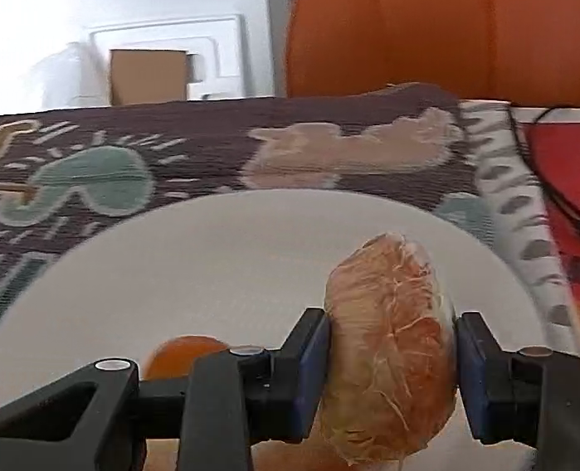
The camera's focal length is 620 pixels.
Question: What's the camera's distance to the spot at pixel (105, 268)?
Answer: The camera is 26.5 centimetres from the spot at pixel (105, 268).

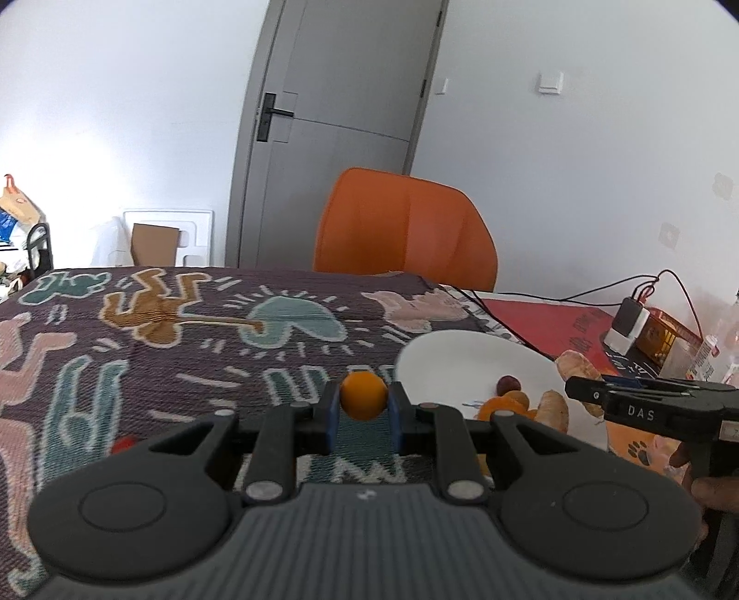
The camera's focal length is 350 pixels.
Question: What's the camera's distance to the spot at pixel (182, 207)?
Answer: The camera is 138.5 centimetres from the spot at pixel (182, 207).

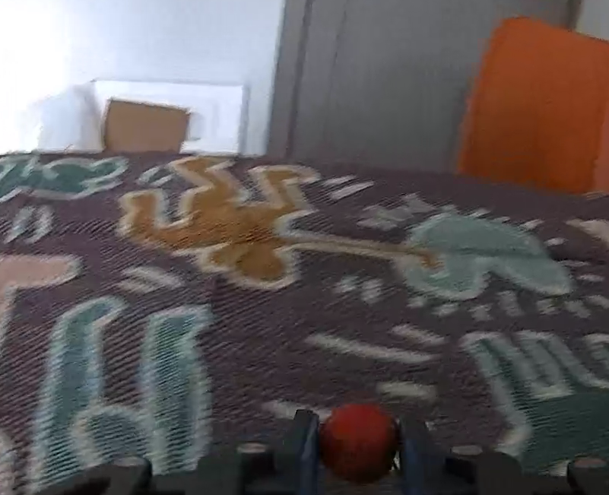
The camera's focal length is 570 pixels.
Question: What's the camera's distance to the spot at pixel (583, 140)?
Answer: The camera is 71.6 centimetres from the spot at pixel (583, 140).

